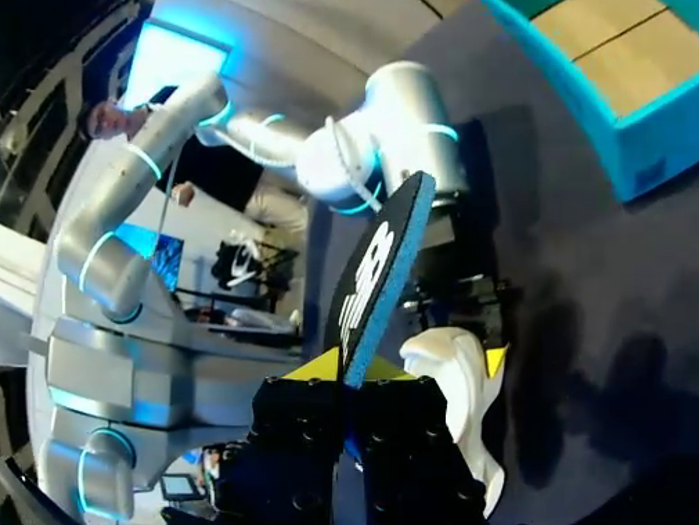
lens-to-point (319, 10) distance = 1151 mm
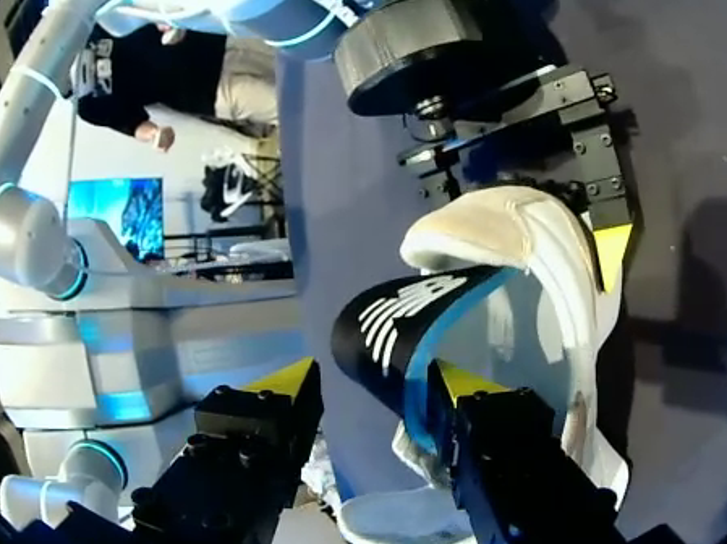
lens-to-point (216, 136) distance = 2652 mm
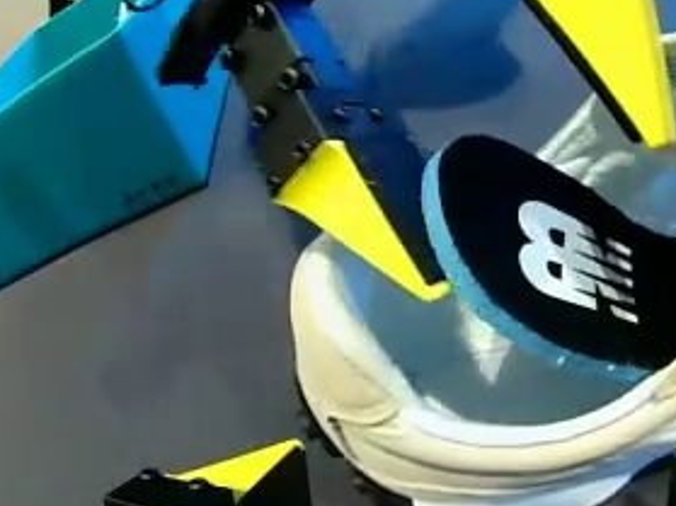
lens-to-half-raised insole near (573, 257) distance = 103 mm
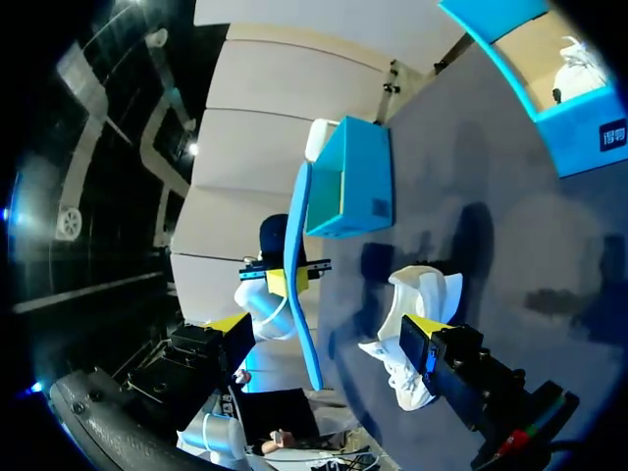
lens-to-insole near (291, 262) distance = 182 mm
